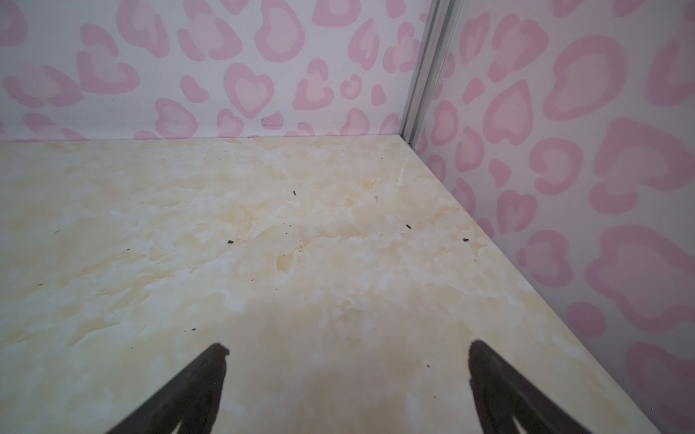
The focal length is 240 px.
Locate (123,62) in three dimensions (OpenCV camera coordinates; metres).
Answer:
(-0.294, -0.193, 0.322)

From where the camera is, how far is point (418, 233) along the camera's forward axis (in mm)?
284

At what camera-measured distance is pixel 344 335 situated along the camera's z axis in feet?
0.63

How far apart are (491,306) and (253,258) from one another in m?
0.23

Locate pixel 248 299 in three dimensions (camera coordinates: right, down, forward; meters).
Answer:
(-0.081, 0.064, 0.203)

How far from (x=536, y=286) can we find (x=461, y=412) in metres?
0.22

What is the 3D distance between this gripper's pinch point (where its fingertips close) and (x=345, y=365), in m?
0.10

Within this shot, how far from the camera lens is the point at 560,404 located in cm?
17.6

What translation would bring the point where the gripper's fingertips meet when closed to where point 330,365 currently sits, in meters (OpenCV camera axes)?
(-0.010, 0.050, 0.082)

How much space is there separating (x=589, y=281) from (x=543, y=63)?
231mm

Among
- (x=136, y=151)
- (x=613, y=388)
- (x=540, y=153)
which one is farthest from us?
(x=136, y=151)

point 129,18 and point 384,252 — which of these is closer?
point 384,252

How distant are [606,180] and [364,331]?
0.27 meters

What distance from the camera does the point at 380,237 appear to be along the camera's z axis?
272 mm

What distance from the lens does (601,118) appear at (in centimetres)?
23.6

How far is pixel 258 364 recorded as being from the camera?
0.17m

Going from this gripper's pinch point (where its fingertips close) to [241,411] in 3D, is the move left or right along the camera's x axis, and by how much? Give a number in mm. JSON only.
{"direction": "left", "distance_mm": 64}

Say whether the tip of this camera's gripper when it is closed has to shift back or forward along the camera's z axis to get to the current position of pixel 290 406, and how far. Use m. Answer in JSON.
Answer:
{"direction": "forward", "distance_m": 0.062}

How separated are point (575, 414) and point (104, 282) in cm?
37.0

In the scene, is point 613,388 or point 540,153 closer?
point 613,388

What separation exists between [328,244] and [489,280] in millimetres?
168

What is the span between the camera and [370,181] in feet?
1.14

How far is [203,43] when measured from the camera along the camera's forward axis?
13.11 inches

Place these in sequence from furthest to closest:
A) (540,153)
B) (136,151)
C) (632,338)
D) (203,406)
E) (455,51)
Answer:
(455,51), (136,151), (540,153), (632,338), (203,406)

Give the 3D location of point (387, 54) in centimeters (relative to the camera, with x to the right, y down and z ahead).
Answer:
(7.1, -25.6, 40.7)

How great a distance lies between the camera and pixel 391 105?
46.7 centimetres
